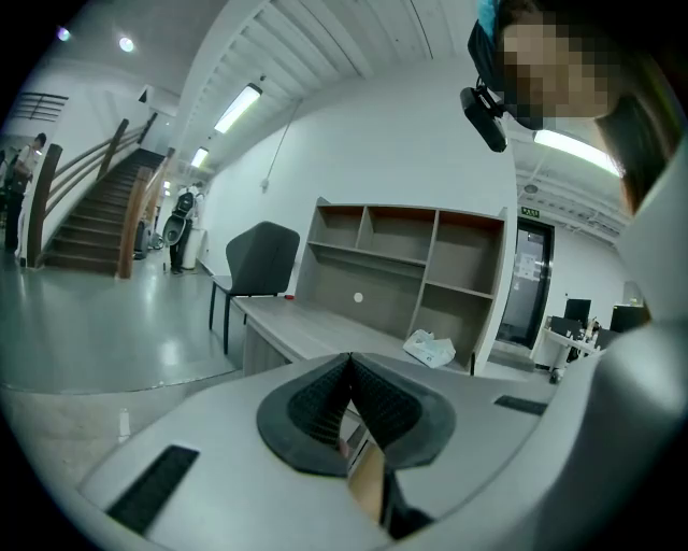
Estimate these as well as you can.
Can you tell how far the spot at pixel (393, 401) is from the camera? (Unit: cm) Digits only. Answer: 6.7
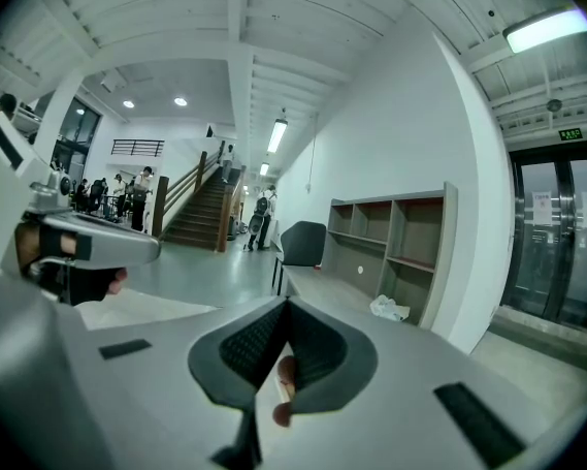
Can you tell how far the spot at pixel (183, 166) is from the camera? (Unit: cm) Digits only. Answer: 319.9
